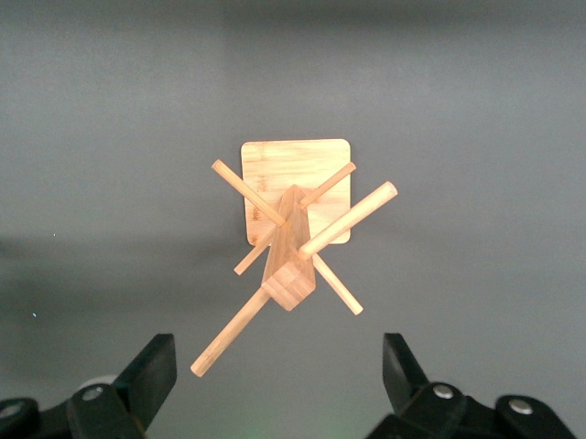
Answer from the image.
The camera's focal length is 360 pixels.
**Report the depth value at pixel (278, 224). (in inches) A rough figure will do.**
About 13 inches

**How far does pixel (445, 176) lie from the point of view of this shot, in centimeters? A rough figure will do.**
About 55 centimeters

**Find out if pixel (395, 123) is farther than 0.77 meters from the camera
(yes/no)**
No

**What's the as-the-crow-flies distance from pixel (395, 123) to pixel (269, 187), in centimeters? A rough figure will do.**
About 21 centimeters

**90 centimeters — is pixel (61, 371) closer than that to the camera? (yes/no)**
Yes

